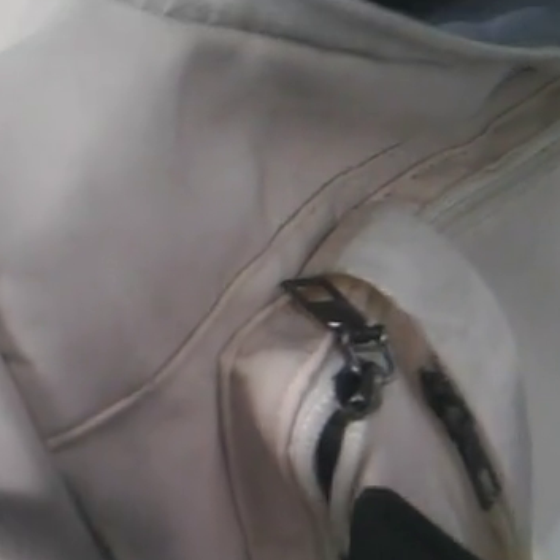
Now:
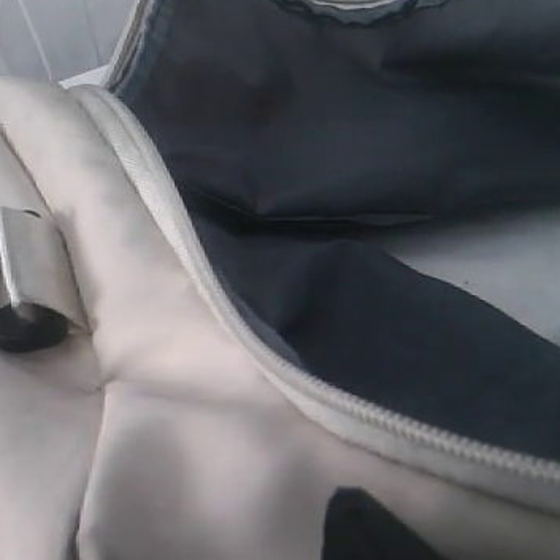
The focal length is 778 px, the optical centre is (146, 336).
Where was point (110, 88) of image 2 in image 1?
out of view
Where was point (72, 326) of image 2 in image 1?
moved
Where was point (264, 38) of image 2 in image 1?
out of view
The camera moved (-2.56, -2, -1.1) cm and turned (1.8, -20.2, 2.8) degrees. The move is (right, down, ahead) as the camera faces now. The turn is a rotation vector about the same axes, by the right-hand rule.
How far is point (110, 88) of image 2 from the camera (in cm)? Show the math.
Same point in image 1: out of view, so can't triangulate
Depth ~ 27.6 cm
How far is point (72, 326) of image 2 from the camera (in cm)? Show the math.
Same point in image 1: it moved, so can't triangulate
Depth ~ 19.3 cm
